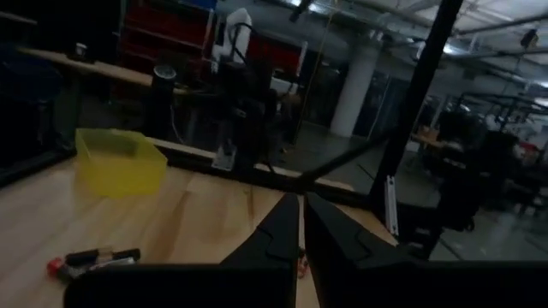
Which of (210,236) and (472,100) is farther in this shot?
(472,100)

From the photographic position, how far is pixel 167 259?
37.2 cm

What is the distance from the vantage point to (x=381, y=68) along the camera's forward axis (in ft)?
16.168

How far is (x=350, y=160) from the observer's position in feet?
2.339

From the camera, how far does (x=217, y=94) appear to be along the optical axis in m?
0.528

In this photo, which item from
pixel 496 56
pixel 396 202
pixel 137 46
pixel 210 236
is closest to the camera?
pixel 210 236

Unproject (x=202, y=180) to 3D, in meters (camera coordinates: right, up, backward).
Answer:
(-0.171, -0.057, -0.647)

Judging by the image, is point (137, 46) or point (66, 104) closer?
point (66, 104)

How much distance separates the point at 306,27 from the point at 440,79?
2.517m

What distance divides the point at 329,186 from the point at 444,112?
16.640 feet

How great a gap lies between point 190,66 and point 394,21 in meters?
3.578

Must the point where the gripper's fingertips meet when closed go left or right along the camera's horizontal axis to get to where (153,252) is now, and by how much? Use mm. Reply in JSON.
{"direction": "left", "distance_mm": 178}

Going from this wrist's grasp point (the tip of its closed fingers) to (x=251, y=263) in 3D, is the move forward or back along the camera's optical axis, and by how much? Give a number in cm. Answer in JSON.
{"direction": "back", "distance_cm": 5.3}

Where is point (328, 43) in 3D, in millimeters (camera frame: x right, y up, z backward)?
(903, 1947, -4749)

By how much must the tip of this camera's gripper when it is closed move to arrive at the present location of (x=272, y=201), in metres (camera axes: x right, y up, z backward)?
(-0.017, -0.085, -0.529)

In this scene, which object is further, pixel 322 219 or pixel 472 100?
pixel 472 100

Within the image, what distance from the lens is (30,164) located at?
48.5cm

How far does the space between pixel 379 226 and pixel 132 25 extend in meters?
4.118

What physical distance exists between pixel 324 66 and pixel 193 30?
2277 millimetres

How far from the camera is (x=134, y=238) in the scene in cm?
39.6

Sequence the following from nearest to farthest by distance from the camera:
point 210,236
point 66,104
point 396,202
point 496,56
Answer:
point 210,236
point 396,202
point 66,104
point 496,56

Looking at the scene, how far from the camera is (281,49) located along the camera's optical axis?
4.207m

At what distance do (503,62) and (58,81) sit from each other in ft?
20.901

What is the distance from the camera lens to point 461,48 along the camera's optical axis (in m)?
4.673

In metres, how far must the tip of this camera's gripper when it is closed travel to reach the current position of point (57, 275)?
0.334

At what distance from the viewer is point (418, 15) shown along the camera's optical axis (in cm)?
448.2

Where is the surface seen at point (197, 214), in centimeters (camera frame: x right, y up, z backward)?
(-14.2, -10.5, -50.2)
